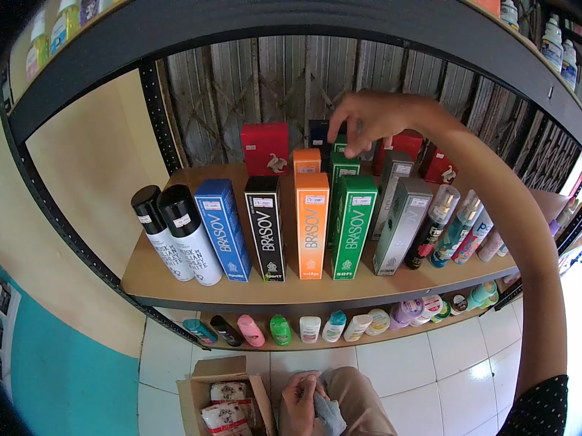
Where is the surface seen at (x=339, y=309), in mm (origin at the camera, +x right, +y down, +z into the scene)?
(120, 231, 524)

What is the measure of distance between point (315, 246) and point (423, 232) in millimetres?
178

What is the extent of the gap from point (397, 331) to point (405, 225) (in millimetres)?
554

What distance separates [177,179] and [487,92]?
43.74 inches

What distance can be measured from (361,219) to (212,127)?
642 mm

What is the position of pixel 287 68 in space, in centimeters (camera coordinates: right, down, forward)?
(-2.0, -50.9, 63.8)

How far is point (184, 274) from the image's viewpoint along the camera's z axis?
0.34m

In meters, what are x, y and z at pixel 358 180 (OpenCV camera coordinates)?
(0.073, -0.042, 0.236)

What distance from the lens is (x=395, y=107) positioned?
0.18m

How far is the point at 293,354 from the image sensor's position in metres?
0.68

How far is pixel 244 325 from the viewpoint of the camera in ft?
1.69

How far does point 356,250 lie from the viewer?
0.991 ft

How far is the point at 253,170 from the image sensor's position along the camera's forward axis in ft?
1.73

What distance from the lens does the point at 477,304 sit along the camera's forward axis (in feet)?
1.89

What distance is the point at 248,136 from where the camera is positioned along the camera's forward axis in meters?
0.46

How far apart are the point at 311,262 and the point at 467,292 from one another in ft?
2.38

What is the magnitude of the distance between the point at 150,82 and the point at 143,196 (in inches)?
14.29

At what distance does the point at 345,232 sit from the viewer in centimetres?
27.6
